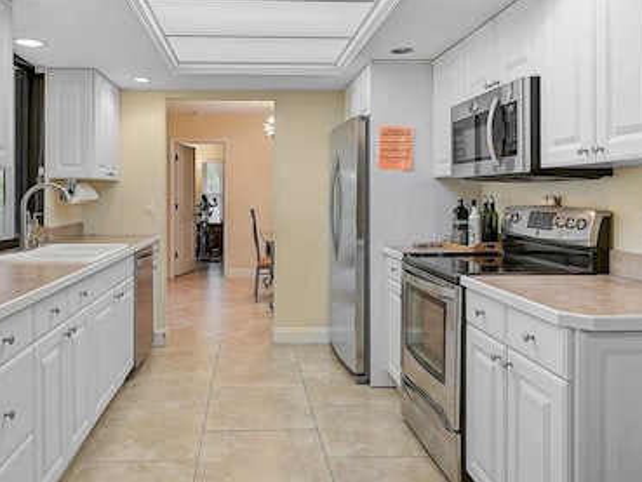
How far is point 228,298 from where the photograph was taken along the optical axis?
6.86 m

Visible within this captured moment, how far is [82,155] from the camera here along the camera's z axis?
395 centimetres

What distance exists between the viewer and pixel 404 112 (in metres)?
3.89

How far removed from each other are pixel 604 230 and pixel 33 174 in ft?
12.2

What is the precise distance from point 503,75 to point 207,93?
264 cm

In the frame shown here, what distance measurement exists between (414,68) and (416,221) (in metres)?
1.04

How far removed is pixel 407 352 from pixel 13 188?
289 cm

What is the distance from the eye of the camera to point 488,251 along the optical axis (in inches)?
133

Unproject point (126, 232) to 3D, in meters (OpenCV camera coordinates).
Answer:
(-1.67, -0.08, 4.73)

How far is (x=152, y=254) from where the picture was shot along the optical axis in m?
4.36

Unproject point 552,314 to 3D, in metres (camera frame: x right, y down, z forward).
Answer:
(0.69, 0.21, 1.83)

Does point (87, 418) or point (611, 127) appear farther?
point (87, 418)

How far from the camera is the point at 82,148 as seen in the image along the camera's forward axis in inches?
155

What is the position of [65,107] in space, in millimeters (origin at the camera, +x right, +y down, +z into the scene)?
(-1853, -969, 3887)

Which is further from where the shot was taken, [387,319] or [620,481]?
[387,319]

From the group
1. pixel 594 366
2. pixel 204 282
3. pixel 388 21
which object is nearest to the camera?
pixel 594 366

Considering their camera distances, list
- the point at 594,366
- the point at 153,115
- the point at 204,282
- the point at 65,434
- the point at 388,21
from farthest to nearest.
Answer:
the point at 204,282
the point at 153,115
the point at 388,21
the point at 65,434
the point at 594,366

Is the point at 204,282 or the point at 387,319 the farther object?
the point at 204,282

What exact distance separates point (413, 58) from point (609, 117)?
1923 mm

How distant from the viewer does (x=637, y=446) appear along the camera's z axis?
6.03 feet

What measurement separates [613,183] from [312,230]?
2.71 metres

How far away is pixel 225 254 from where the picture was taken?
8448mm

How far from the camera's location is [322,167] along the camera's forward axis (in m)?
4.91
